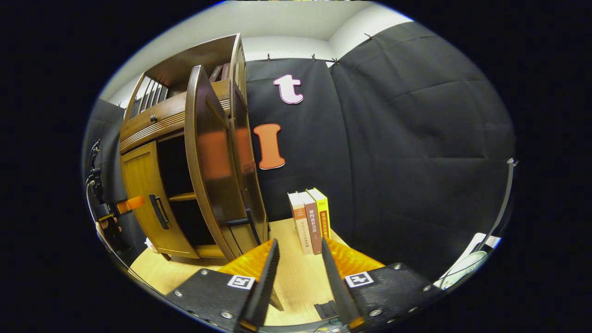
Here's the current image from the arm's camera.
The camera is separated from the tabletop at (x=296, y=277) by 40.8 cm.
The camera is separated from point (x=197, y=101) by 10.9 cm.
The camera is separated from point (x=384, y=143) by 76.7 cm.
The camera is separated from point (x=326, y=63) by 104.5 cm.
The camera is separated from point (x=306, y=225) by 50.7 cm.
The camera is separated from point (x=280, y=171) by 100.7 cm.
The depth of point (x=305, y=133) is 101.9 cm.
